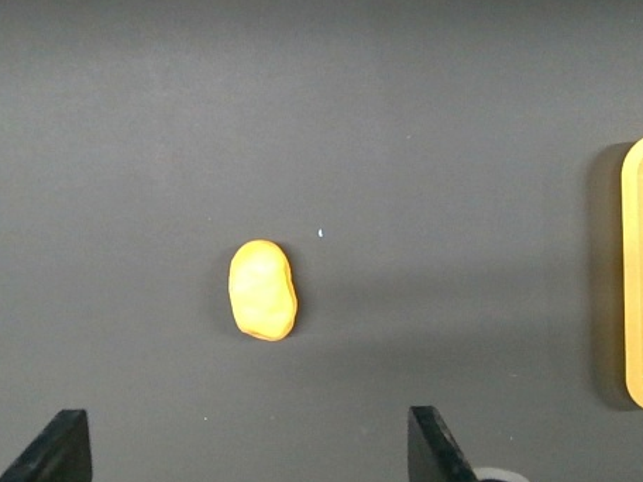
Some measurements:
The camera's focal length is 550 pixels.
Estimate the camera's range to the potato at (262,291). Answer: 482 millimetres.
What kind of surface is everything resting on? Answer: A plain, dark grey flat surface
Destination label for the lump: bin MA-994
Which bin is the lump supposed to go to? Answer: The lump should go to bin MA-994.
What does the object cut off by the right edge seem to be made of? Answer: Plastic, by the look of it
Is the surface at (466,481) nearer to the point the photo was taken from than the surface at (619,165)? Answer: Yep.
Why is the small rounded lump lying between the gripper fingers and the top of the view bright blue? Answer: It isn't blue; the lump is yellow-orange.
